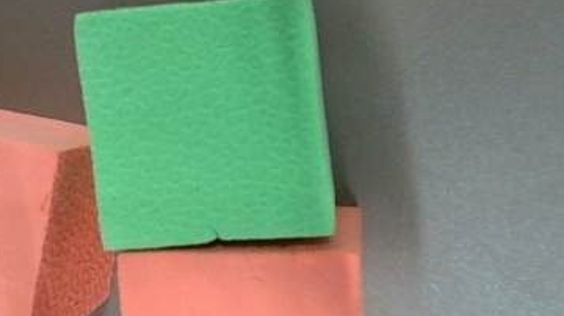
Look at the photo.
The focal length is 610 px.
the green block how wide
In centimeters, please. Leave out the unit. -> 5.5
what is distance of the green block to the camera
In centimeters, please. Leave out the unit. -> 14.1
